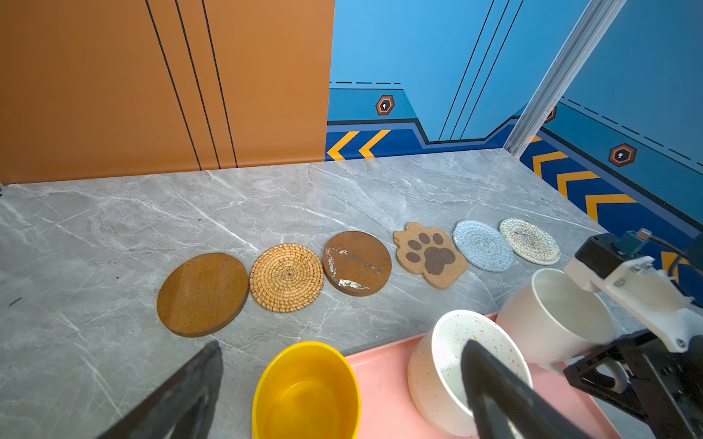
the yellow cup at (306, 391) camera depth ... 27 cm.
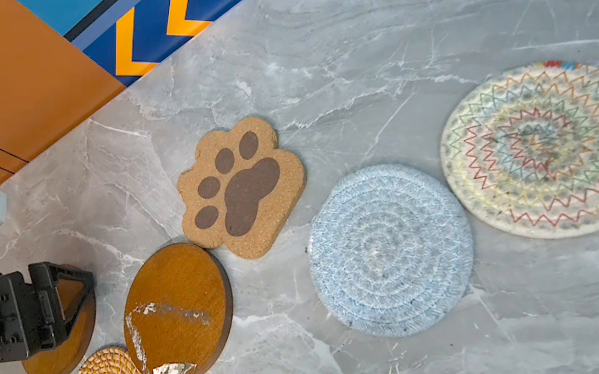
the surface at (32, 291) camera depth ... 30 cm.
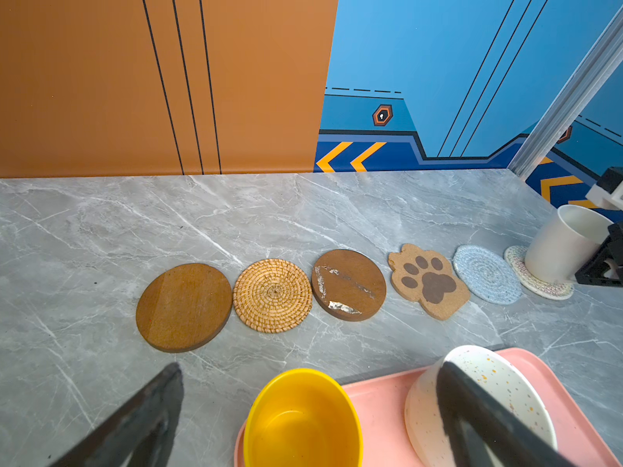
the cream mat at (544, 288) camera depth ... 43 cm.
